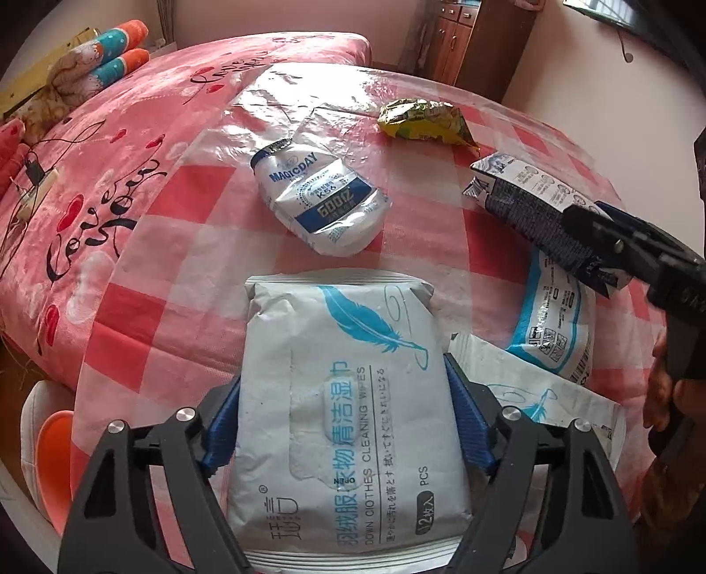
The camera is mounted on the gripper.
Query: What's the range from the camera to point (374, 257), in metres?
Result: 0.151 m or so.
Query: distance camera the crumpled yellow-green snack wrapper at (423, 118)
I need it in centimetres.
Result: About 19.3 cm.
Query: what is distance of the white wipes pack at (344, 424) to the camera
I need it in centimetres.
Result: It's about 8.1 cm away.
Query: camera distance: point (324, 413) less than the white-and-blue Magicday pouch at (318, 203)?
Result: yes
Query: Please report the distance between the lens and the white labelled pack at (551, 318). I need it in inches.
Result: That's 4.6 in.
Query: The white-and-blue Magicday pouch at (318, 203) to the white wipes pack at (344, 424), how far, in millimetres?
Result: The distance is about 107 mm.
